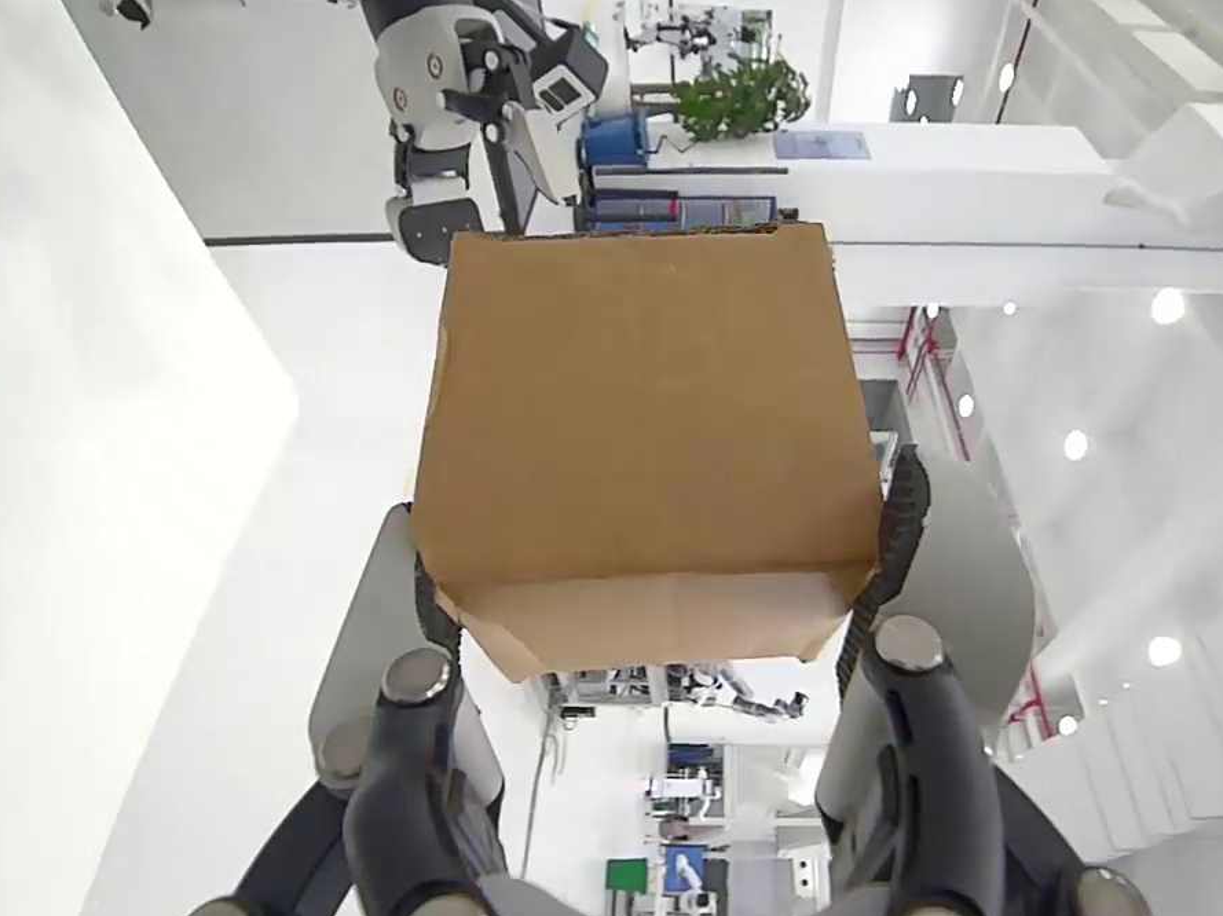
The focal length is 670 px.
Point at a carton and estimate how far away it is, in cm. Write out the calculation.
Position in the image: (643, 422)
Opposite edges: (420, 460), (873, 445)
Size in pixels = √((873 - 420)² + (460 - 445)²) = 453 px
Physical size ≈ 7.6 cm
Depth = focal length · physical size / size in pixels = 670 · 7.6 / 453 = 11.2 cm
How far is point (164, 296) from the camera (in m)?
0.62
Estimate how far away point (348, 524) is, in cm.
214.9
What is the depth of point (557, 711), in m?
4.85
